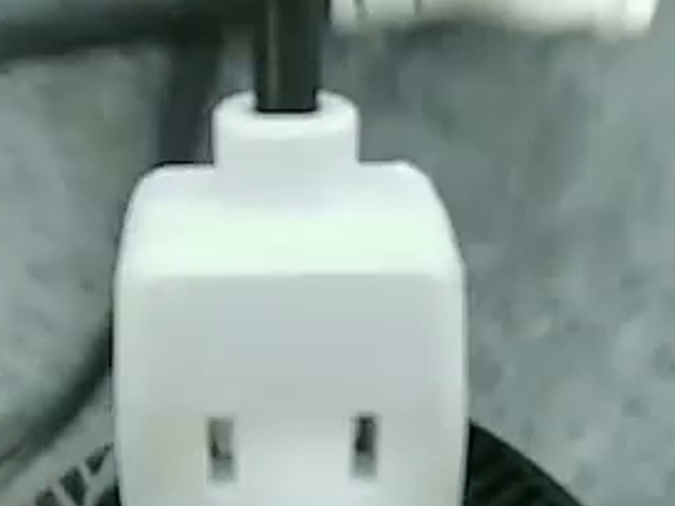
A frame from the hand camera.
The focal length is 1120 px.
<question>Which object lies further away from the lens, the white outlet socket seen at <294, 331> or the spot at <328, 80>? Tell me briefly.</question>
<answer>The spot at <328, 80>, by depth.</answer>
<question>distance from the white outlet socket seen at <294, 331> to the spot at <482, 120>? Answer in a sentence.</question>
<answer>That's roughly 6 cm.</answer>
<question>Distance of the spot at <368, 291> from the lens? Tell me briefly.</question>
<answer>About 10 cm.</answer>
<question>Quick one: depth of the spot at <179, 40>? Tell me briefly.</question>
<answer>Around 14 cm.</answer>
